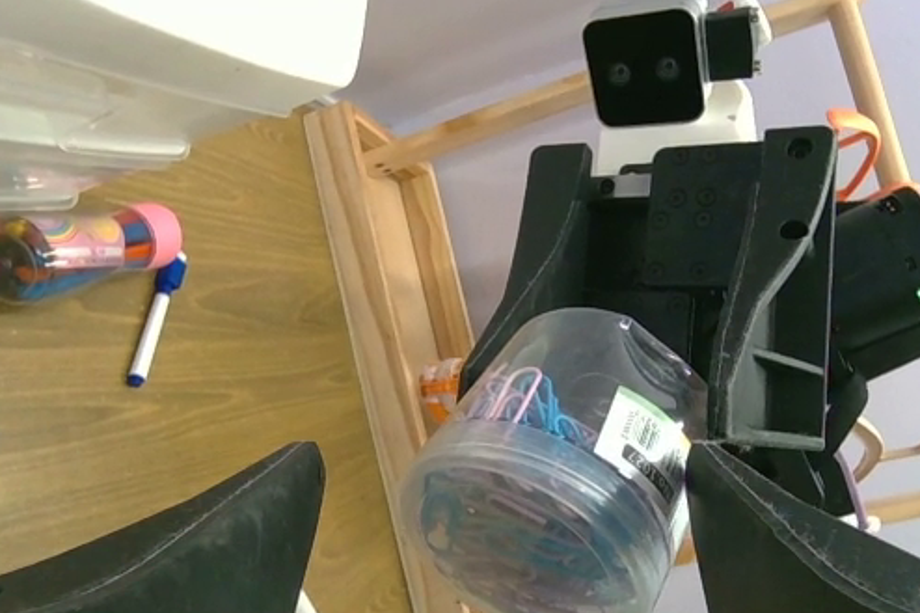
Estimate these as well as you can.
What's the left-right separation from the fingertips to the stubby blue marker at x=168, y=278 in centimetres? Format: JSON Use signs: + is right.
=> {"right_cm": -24.1}
Ignoring left-right and up-down, how far ahead of the fingers along the gripper's axis is the stubby blue marker at x=168, y=278 in centimetres? Format: JSON
=> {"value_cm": 28.1}
